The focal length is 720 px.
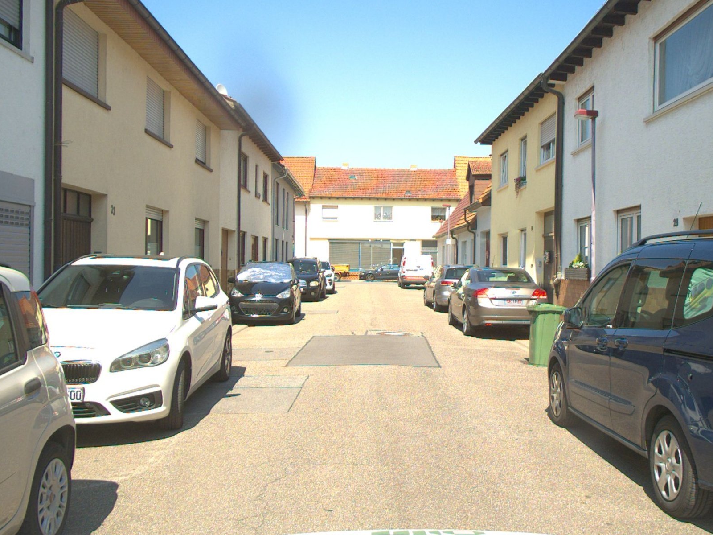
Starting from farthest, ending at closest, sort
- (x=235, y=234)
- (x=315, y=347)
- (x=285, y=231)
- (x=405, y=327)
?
(x=285, y=231) > (x=235, y=234) > (x=405, y=327) > (x=315, y=347)

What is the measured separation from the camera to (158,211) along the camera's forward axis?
1698 centimetres

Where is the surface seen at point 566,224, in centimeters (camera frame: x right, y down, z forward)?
(535, -104, 1811)

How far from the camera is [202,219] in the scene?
21383 millimetres

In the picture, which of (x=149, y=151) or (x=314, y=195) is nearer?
(x=149, y=151)

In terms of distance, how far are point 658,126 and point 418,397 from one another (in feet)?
23.2

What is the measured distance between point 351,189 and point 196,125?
133 feet

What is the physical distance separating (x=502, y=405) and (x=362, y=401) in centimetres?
152

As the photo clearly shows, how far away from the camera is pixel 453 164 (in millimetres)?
63844

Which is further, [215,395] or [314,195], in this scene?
[314,195]

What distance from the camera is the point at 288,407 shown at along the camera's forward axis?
25.3 feet

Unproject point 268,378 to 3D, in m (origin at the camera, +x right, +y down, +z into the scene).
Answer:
(-1.17, 1.39, 9.57)

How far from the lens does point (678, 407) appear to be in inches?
176

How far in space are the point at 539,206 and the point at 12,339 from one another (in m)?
18.6

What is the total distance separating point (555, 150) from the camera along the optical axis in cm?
1985

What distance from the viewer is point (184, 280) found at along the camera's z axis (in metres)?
7.63

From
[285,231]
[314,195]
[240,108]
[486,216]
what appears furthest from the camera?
[314,195]

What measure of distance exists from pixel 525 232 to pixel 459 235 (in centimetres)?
1557

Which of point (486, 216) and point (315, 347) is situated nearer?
point (315, 347)

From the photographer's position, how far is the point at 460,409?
751 cm

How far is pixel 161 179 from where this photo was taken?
1667 centimetres

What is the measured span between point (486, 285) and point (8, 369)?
1210 centimetres

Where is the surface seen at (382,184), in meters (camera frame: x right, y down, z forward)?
(2.21, -6.69, 61.04)
